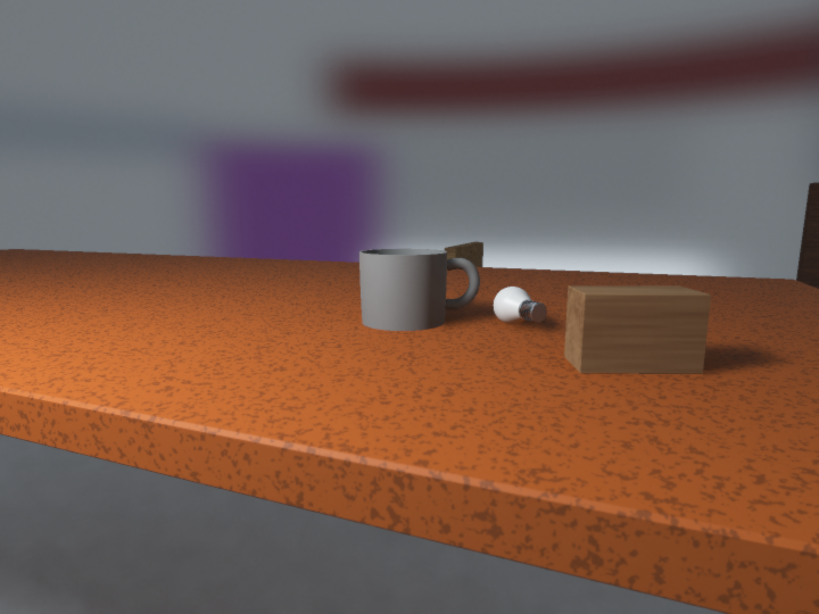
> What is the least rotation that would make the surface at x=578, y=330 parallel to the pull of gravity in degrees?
approximately 0°
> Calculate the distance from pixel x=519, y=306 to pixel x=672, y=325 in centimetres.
approximately 14 centimetres
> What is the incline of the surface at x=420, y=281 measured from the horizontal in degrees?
approximately 89°
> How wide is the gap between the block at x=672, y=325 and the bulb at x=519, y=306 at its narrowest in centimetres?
approximately 7 centimetres
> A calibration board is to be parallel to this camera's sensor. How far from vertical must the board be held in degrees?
approximately 10°
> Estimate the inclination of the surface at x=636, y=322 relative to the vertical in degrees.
approximately 0°
